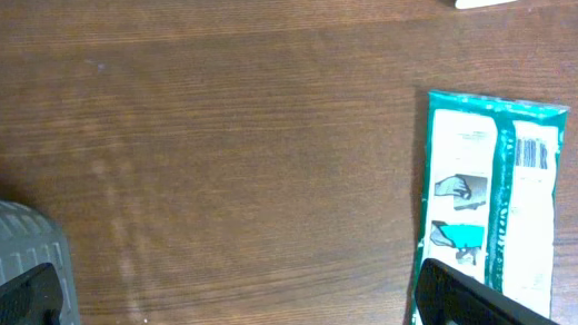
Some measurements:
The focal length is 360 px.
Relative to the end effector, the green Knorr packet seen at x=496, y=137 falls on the right.
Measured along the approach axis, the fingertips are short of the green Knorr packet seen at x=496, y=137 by 0.26 m.
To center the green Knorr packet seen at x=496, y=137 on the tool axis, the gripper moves 0.25 m to the right and 0.07 m down.
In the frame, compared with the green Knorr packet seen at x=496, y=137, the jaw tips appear lower.
